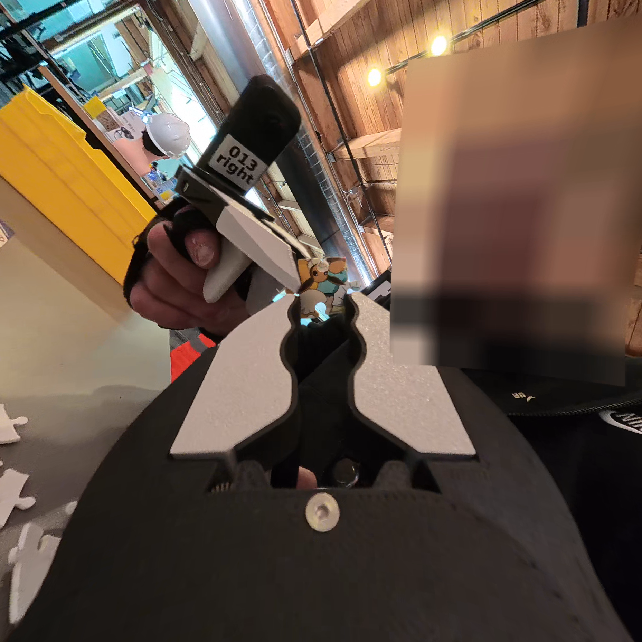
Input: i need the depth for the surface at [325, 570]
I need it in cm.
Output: 4.3 cm.
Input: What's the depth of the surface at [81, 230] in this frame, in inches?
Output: 16.3 in.
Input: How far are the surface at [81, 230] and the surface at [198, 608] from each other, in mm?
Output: 531 mm.
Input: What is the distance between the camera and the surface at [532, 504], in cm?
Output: 5.3 cm.
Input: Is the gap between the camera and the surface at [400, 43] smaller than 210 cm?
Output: No.
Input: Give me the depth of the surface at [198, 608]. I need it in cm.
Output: 3.9 cm.
